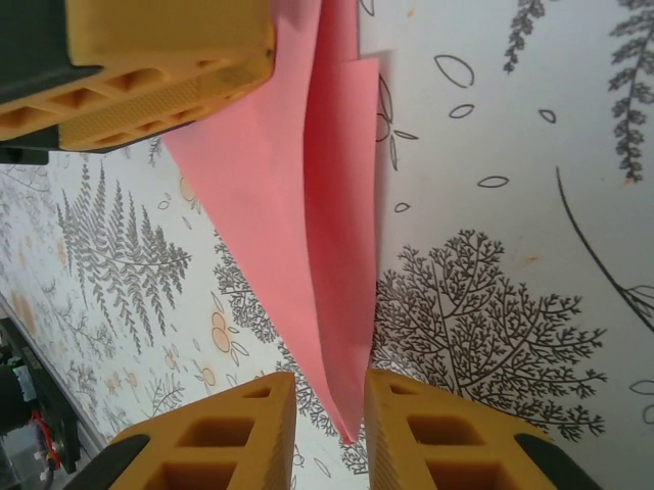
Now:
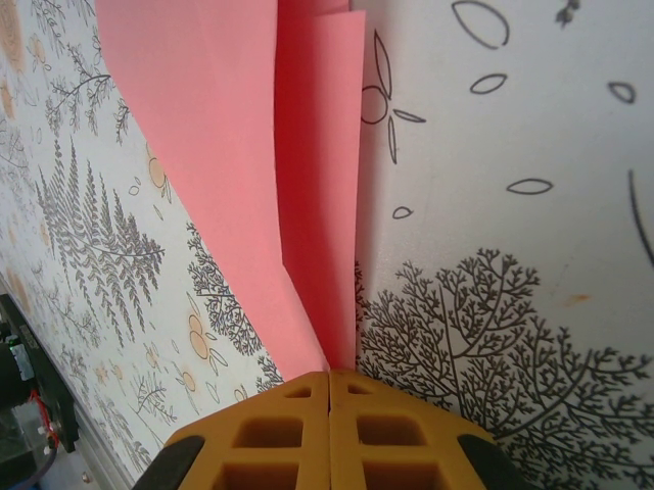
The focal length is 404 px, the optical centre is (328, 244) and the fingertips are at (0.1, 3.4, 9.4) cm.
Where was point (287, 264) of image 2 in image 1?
[311, 256]
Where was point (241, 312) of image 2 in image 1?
[264, 304]
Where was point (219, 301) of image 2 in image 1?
[243, 297]
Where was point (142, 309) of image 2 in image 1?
[164, 314]
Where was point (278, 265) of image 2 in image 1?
[303, 257]
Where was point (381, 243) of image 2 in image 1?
[386, 232]
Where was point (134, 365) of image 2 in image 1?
[151, 370]
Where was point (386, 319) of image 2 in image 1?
[391, 293]
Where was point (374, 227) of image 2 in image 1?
[380, 220]
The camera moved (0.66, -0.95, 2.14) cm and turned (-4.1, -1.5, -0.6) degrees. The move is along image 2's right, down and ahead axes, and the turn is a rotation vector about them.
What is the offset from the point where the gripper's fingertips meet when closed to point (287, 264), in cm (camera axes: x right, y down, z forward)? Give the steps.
In image 1: (311, 256)
Lens distortion: small
With the camera's turn undone = (311, 256) rotated by (4.1, 1.5, 0.6) degrees = (322, 227)
Parallax in y = 227 - 264 = -37 px
Pixels from centre = 227 - 244 = -17 px
Depth = (focal length · move down - pixels from centre · move ahead) / parallax = (404 · (-0.95) - (-17) · 2.14) / (-37) = (-383.8 - (-36.38)) / (-37) = -347.42 / (-37) = 9.4 cm
Right of the camera = (x - centre x) · depth / focal length = (287 - 328) · 9.4 / 404 = -1.0 cm
Down from the camera = (y - centre y) · depth / focal length = (264 - 244) · 9.4 / 404 = 0.5 cm
Offset = (right, down, depth) - fingertips = (-1.0, 0.5, 9.4) - (0.1, 3.4, 9.4) = (-1.1, -2.9, 0.0) cm
Between the fingers? no
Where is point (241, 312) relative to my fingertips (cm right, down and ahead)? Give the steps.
In image 1: (264, 304)
Lens distortion: small
With the camera's turn undone = (264, 304) rotated by (4.1, 1.5, 0.6) degrees = (275, 274)
Parallax in y = 274 - 312 = -38 px
Pixels from centre = 274 - 244 = 30 px
Depth = (focal length · move down - pixels from centre · move ahead) / parallax = (404 · (-0.95) - 30 · 2.14) / (-38) = (-383.8 - 64.2) / (-38) = -448 / (-38) = 11.8 cm
Right of the camera = (x - centre x) · depth / focal length = (241 - 328) · 11.8 / 404 = -2.5 cm
Down from the camera = (y - centre y) · depth / focal length = (312 - 244) · 11.8 / 404 = 2.0 cm
Offset = (right, down, depth) - fingertips = (-2.5, 2.0, 11.8) - (0.1, 3.4, 9.4) = (-2.6, -1.4, 2.4) cm
Between the fingers? no
